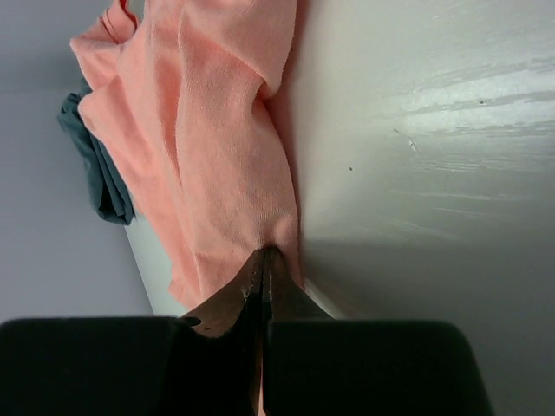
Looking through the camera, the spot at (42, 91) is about 63 cm away.
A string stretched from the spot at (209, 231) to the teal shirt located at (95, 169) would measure 40 cm.
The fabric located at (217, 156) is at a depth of 14 cm.
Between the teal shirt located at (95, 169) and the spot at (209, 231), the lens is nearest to the spot at (209, 231).
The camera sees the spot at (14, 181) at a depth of 63 cm.
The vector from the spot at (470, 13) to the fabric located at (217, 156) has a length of 10 cm.
